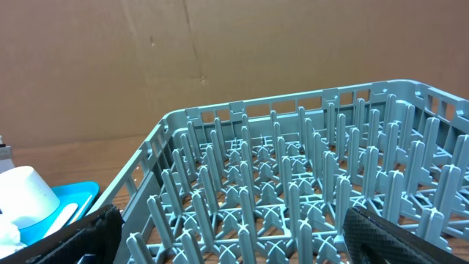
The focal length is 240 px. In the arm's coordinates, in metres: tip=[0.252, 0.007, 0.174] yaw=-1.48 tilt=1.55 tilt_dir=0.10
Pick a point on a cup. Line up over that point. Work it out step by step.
Cup: pixel (26, 194)
Where the gripper would land: below the image
Gap right in the image: about -0.357 m
Gap up in the image: about 0.223 m
Image right, in the arm's axes = (cos(yaw), sin(yaw)) = (cos(-1.48), sin(-1.48)) = (0.091, -0.996)
Image up, in the arm's axes = (-sin(yaw), cos(yaw)) = (0.996, 0.091)
Move = gap right * image right + gap up * image up = -0.357 * (0.091, -0.996) + 0.223 * (0.996, 0.091) = (0.190, 0.376) m
New position = tip + move = (0.252, 0.007) + (0.190, 0.376) = (0.442, 0.383) m
Distance to move = sqrt(0.190^2 + 0.376^2) = 0.421 m
Lined up already (within 0.02 m)? 0.421 >= 0.02, so no
